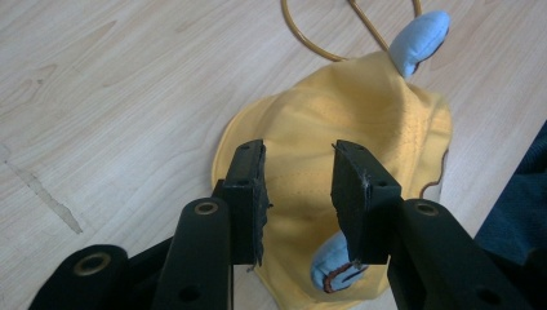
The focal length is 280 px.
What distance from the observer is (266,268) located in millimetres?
210

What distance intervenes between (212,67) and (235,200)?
0.234m

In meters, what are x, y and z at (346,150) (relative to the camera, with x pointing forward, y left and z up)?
(0.098, -0.025, 0.002)

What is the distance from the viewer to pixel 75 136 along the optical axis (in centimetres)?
25.2

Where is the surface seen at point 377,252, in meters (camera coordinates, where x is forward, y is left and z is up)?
(0.080, -0.030, -0.028)

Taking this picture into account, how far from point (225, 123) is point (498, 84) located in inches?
11.81

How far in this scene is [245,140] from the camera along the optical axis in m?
0.226

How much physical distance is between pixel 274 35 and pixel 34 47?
0.237 m

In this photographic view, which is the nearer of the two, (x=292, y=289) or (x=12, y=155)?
(x=292, y=289)

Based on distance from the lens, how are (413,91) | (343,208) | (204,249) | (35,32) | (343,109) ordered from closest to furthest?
(204,249), (343,208), (413,91), (343,109), (35,32)

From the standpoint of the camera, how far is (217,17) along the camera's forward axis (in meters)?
0.299

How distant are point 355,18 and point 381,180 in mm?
291

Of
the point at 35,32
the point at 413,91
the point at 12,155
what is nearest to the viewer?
the point at 413,91

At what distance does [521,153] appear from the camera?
286mm

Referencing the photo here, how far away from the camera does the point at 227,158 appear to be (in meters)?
0.231

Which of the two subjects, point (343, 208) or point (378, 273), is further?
point (378, 273)

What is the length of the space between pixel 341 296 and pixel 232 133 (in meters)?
0.149

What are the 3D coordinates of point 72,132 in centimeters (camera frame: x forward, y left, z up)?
(25.3, 18.3, 2.1)

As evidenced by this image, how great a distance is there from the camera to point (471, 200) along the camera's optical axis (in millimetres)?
268

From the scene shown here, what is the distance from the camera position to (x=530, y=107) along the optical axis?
0.987 ft

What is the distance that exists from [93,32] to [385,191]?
325 mm

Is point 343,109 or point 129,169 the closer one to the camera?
point 343,109

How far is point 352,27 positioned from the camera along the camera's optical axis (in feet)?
1.016
